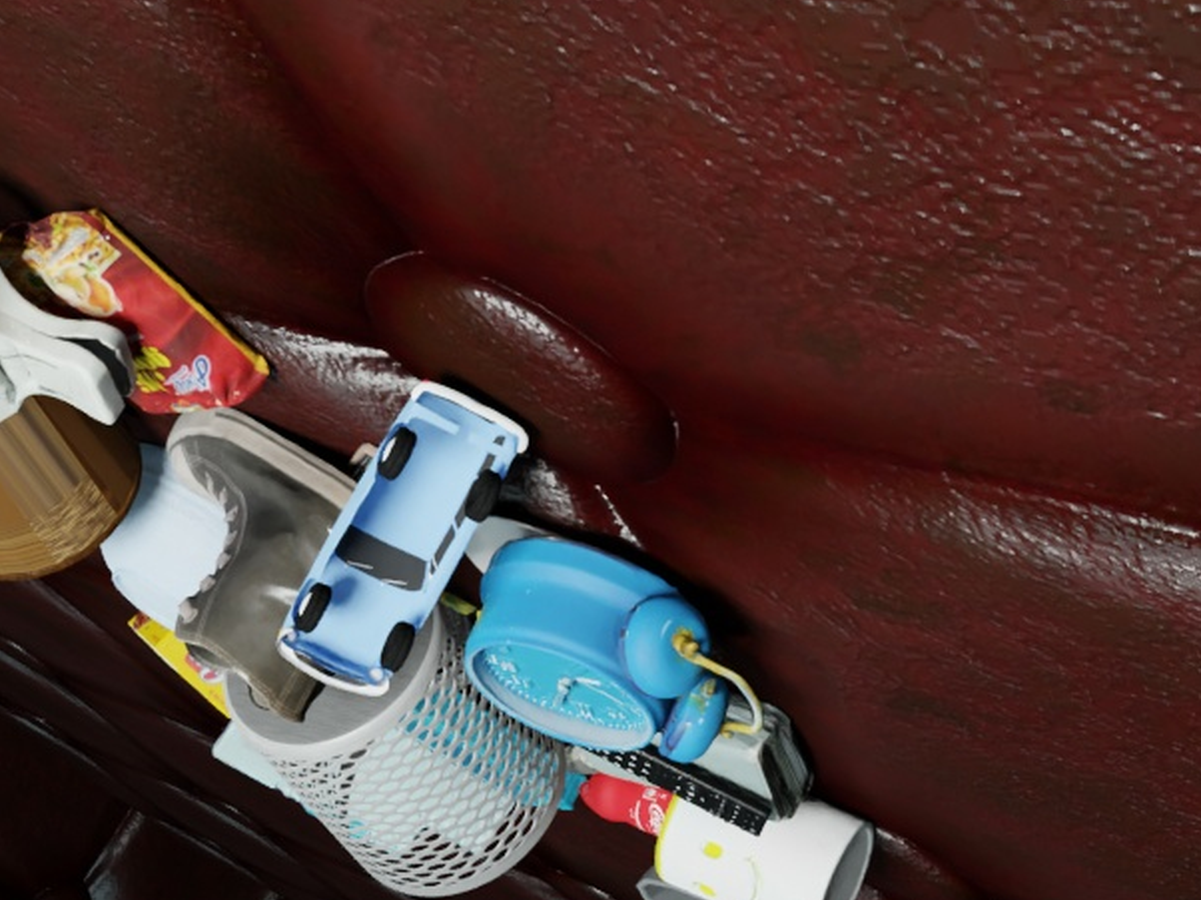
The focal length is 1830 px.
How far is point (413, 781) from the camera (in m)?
1.30
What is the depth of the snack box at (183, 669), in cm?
140.0
